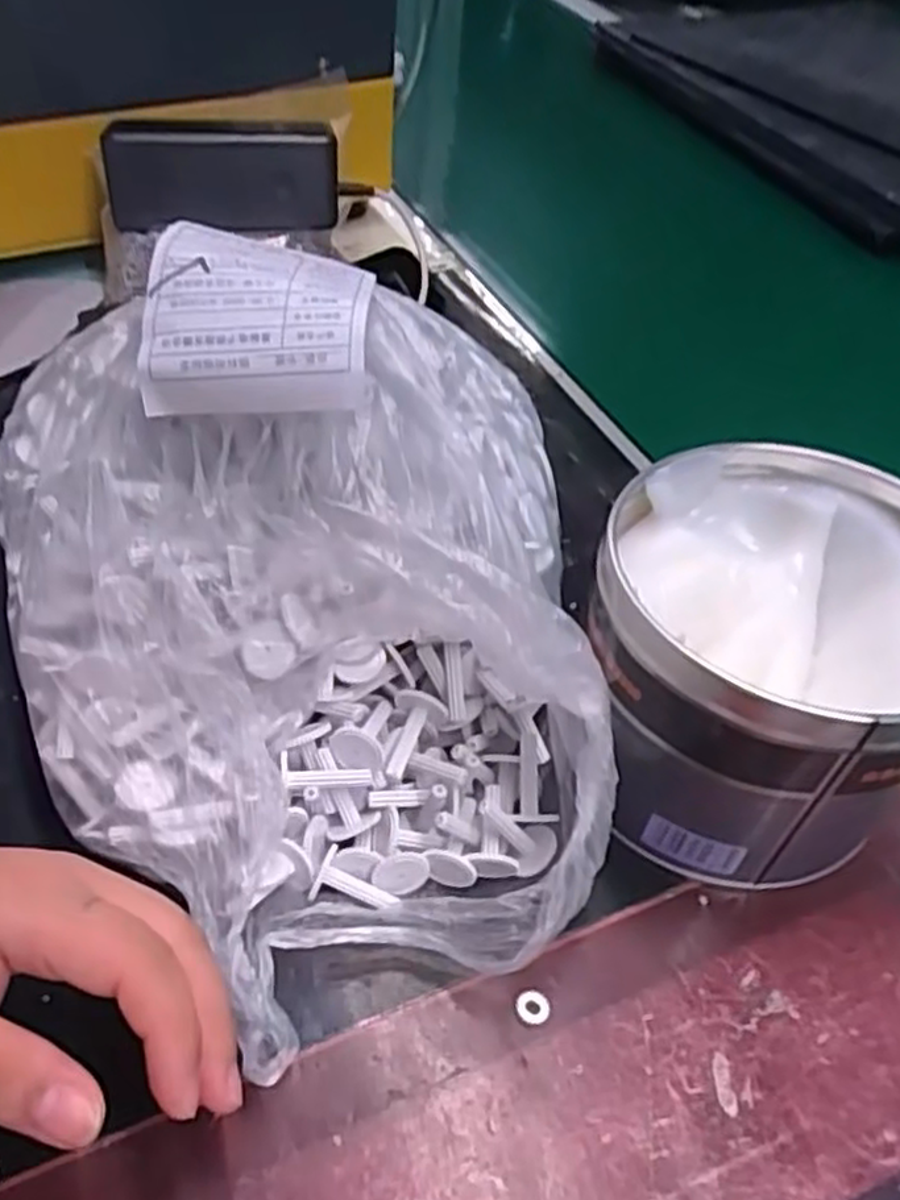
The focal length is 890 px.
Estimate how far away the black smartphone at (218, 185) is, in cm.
51.9
